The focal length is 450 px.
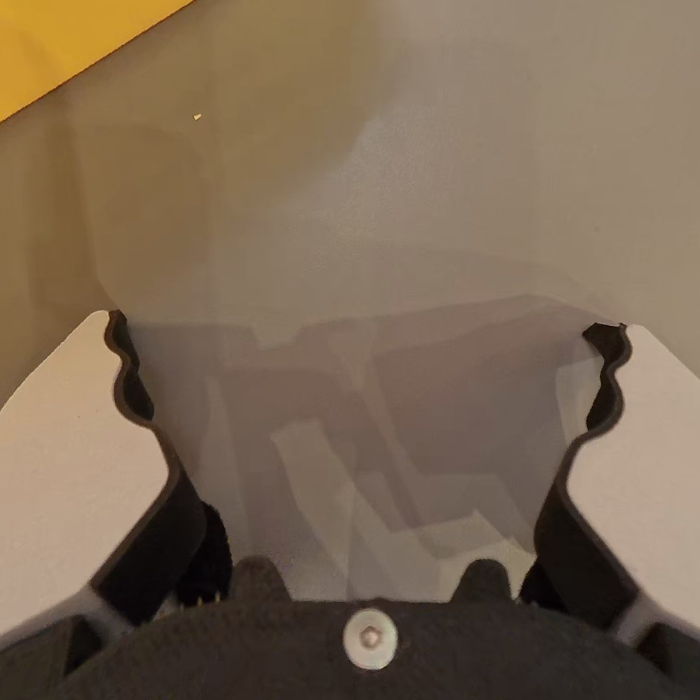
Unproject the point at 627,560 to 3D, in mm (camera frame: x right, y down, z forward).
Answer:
(39, 29, 61)

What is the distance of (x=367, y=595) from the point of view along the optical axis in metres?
0.127

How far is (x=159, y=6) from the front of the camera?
0.133 m

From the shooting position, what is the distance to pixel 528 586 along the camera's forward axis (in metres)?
0.126

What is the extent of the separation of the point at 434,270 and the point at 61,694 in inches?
4.67

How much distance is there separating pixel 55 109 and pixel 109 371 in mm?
101

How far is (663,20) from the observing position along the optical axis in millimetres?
138

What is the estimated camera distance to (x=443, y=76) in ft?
0.457

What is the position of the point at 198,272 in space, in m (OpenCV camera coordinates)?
(-0.045, -0.024, 0.137)

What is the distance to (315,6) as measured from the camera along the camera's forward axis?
14.2cm

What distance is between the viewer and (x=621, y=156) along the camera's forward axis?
0.135m

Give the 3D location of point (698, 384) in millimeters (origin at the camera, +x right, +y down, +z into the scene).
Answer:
(73, 7, 89)

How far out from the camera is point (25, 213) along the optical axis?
5.49 inches

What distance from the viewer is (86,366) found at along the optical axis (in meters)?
0.097
